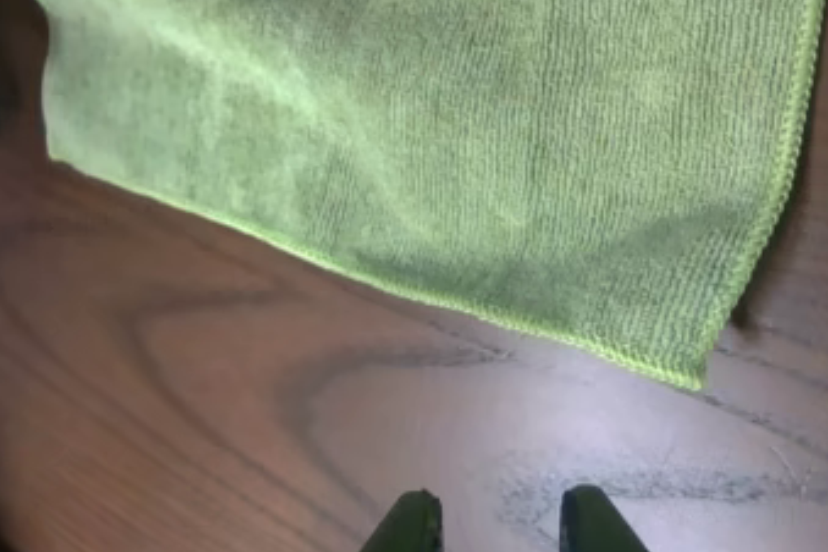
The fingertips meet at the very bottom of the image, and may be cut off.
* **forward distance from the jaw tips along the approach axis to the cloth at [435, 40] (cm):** 16
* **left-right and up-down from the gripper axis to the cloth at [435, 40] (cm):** left by 2, then up by 3
